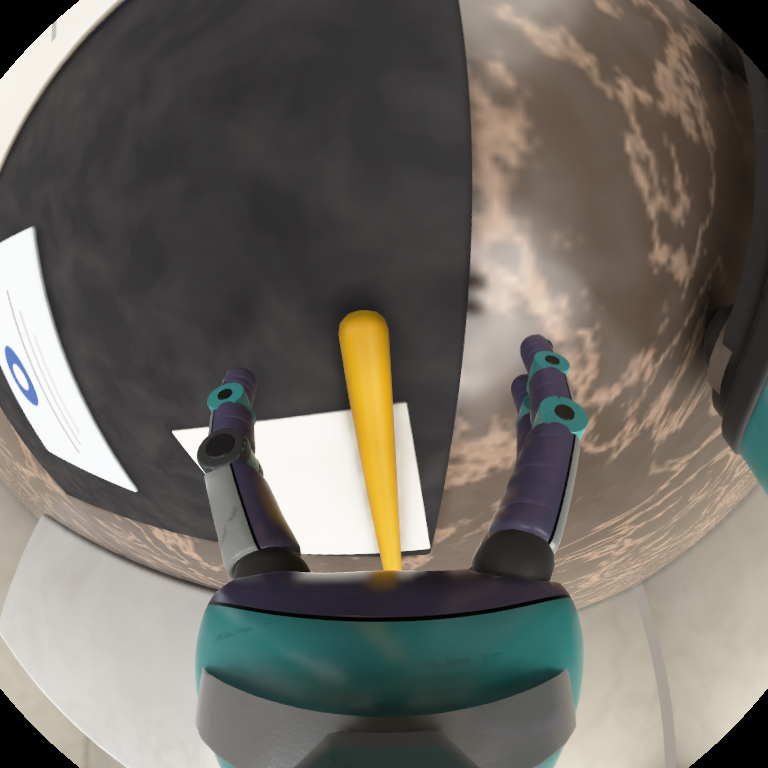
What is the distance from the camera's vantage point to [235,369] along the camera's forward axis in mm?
113

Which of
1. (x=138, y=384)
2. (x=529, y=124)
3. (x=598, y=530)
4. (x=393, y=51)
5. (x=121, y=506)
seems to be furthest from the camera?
(x=598, y=530)

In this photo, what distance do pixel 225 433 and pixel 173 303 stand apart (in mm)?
101

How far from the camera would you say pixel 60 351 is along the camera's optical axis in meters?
0.134

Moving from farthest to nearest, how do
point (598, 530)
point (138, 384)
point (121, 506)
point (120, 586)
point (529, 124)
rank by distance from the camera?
point (120, 586) > point (598, 530) > point (121, 506) > point (138, 384) > point (529, 124)

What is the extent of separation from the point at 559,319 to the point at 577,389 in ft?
0.206

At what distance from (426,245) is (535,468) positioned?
0.328 feet

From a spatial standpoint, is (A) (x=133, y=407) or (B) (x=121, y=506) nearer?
(A) (x=133, y=407)

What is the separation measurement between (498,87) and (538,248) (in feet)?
0.281

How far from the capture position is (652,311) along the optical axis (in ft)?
0.461

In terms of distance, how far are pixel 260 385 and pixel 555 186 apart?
0.193 meters

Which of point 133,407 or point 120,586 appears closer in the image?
point 133,407

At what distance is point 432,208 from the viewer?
4.22 inches

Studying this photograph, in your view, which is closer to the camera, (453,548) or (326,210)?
(326,210)

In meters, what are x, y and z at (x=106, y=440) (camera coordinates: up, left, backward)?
(-0.057, 0.279, -0.199)

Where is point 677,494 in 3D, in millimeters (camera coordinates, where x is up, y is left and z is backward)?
(-209, -555, -331)

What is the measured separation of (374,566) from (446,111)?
18.58 inches

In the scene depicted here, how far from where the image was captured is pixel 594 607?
141.1 cm

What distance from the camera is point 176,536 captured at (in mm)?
364

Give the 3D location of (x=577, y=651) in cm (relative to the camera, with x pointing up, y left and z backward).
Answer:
(-4.1, -3.0, -2.5)

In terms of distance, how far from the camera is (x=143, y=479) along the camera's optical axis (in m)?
0.237

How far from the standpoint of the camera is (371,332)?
0.393ft

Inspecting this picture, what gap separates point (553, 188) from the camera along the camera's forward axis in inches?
4.19
